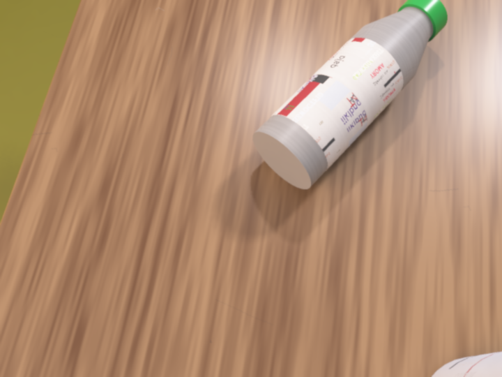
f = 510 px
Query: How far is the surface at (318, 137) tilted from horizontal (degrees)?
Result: 30 deg.
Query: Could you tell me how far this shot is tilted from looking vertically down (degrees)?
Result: 22 deg.
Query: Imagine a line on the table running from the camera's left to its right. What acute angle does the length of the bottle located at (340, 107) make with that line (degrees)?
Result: 47 deg.
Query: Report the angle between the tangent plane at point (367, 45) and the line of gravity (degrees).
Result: 75 deg.
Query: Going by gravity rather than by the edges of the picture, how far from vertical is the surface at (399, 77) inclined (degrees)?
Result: 31 deg.
